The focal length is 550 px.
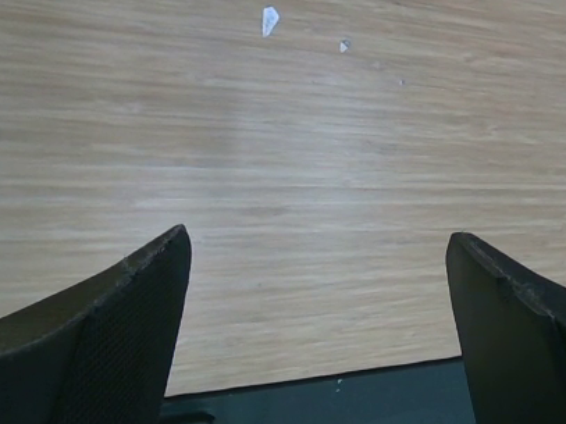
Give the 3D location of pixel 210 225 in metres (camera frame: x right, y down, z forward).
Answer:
(-0.040, 0.007, 0.318)

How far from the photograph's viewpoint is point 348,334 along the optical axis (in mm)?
368

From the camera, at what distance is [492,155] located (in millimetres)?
367

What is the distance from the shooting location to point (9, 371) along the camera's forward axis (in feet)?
0.221

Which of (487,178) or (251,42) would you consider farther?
(487,178)

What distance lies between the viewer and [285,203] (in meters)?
0.329

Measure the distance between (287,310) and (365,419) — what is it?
107 mm

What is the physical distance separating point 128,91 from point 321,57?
0.108m

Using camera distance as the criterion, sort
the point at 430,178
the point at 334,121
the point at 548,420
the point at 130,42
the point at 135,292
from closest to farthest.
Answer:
the point at 548,420 < the point at 135,292 < the point at 130,42 < the point at 334,121 < the point at 430,178

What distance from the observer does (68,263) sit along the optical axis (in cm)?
29.9

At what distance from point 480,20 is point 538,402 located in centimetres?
30.7

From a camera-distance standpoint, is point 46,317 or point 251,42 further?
point 251,42

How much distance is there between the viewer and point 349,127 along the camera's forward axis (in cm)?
32.8

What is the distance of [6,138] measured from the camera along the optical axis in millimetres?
274

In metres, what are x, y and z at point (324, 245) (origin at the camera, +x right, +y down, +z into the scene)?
(0.027, 0.021, 0.344)

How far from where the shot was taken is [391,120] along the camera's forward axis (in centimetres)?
33.5

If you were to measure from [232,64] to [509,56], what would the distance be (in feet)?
0.622
